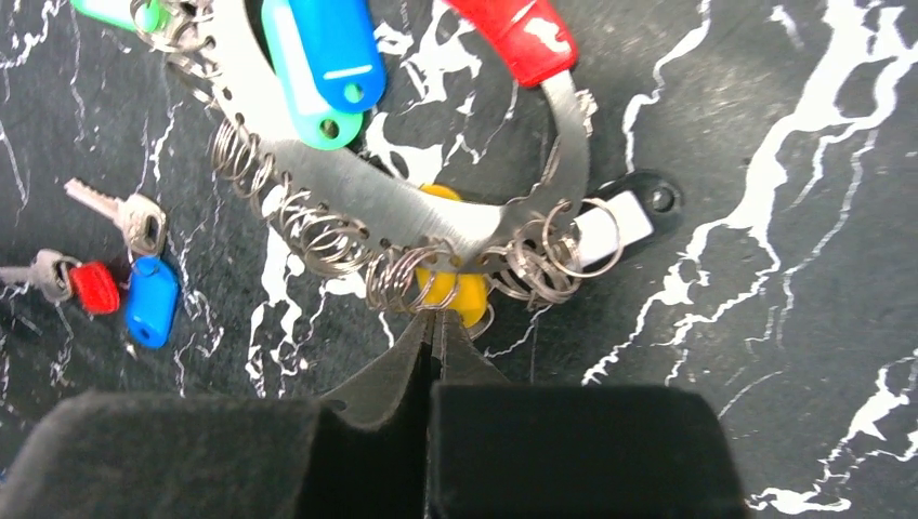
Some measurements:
<question>Turn the photo upside down with a half-turn. Is the red grip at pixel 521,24 then to the left or right of the bare silver key at pixel 46,276?</question>
<answer>left</answer>
<question>With only the camera's flash lighting them and equally reflective surfaces, which should I tell someone will look dimmer, the bare silver key at pixel 46,276 or the red grip?</question>
<answer>the bare silver key</answer>
<question>In a horizontally flipped copy of this photo, which side would the red grip be on compared with the bare silver key at pixel 46,276, left or right?</question>
<answer>left</answer>
<question>Splitting the photo into two halves along a vertical line through the gripper, is the red tag at pixel 96,292 found in the right or left part?</question>
<answer>left</answer>
<question>To focus on the red grip instead of the red tag at pixel 96,292, should a photographer set the lens nearer or farther?</question>
<answer>nearer</answer>
